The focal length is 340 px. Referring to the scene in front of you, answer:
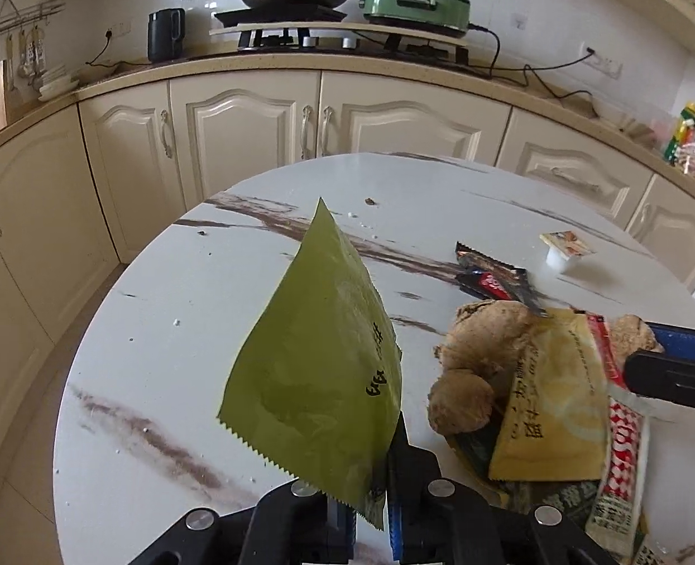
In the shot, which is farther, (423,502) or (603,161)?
(603,161)

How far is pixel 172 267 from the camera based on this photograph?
230 mm

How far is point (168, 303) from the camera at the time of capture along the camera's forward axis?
20.3 centimetres

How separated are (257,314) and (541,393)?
15.7 centimetres

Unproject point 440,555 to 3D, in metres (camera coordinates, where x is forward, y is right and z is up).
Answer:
(0.060, 0.019, -0.059)

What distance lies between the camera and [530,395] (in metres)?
0.145

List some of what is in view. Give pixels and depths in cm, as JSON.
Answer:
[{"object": "green snack packet", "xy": [322, 354], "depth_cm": 7.1}, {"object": "round marble table", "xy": [155, 365], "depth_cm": 16.8}]

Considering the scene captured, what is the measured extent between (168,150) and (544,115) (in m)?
0.967

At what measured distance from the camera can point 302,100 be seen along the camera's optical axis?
75.6cm

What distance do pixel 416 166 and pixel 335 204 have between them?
0.143 m

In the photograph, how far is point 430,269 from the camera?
0.245m

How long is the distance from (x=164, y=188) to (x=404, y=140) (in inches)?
28.24

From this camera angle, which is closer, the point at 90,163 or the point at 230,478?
the point at 230,478

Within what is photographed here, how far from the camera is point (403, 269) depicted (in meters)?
0.242

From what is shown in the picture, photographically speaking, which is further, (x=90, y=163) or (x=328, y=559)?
(x=90, y=163)

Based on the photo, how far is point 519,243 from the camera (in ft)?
0.948

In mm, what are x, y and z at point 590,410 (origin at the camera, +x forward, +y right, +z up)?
(139, 120, -59)

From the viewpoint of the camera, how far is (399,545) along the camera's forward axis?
61 mm
